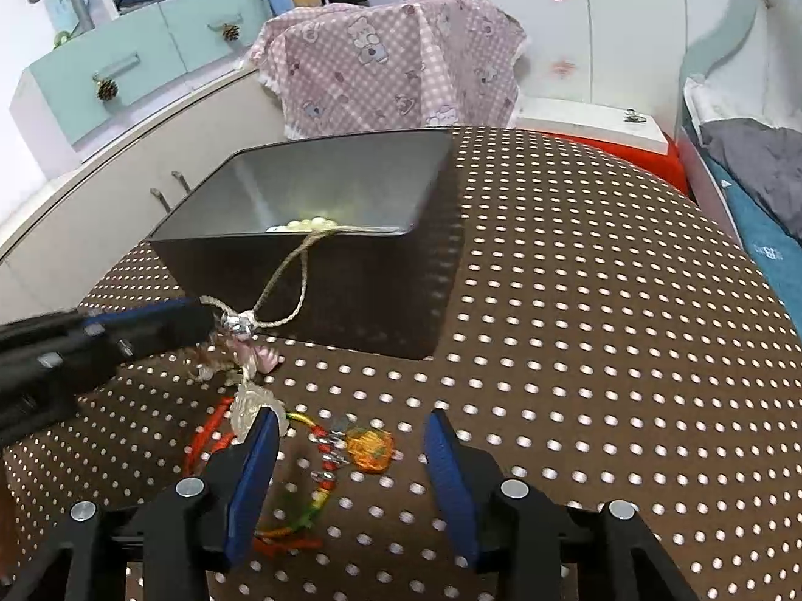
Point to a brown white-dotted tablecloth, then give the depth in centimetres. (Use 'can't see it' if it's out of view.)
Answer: (x=594, y=384), 13.1 centimeters
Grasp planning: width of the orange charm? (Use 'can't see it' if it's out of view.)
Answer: 1.8 centimeters
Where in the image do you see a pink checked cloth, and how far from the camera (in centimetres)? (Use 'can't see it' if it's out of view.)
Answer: (x=400, y=61), 70.6 centimeters
